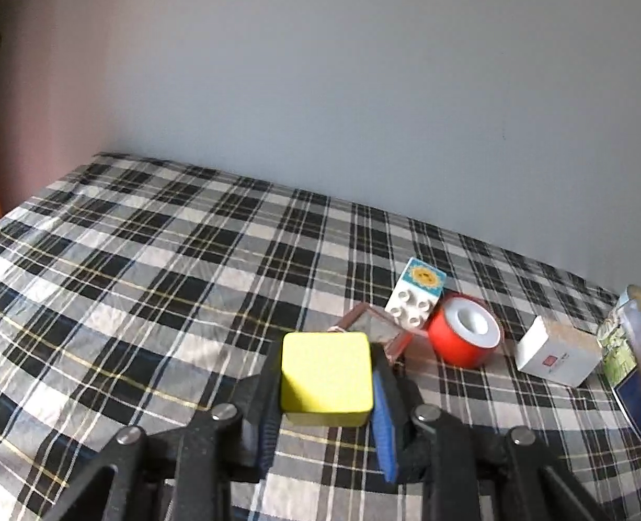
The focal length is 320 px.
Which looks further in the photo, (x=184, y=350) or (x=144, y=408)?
(x=184, y=350)

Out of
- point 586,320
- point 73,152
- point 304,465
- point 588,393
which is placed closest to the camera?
point 304,465

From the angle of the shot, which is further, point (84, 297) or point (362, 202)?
point (362, 202)

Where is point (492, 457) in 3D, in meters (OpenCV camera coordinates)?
(0.043, 0.049, 0.060)

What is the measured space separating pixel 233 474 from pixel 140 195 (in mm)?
301

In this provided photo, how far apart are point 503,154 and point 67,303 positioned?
0.445 meters

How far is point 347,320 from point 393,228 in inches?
7.13

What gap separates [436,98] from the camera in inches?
11.89

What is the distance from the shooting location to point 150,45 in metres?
0.288

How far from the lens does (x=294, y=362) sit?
10.1cm

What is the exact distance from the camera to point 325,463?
131 mm

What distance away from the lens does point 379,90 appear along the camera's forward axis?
0.306m

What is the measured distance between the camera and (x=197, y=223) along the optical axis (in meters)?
0.269

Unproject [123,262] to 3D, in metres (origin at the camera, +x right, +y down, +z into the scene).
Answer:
(-0.148, 0.001, 0.207)

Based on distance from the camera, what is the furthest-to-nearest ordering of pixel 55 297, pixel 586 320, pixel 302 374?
pixel 586 320, pixel 55 297, pixel 302 374

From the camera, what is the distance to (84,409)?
116mm

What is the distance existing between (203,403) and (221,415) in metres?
0.081

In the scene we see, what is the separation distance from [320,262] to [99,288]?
0.569 feet

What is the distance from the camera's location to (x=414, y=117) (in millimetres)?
318

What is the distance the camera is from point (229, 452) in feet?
0.221

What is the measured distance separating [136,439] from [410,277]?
19.6 centimetres

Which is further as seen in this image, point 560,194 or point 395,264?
point 560,194

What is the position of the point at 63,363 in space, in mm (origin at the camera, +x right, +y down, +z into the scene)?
(-146, 56, 130)
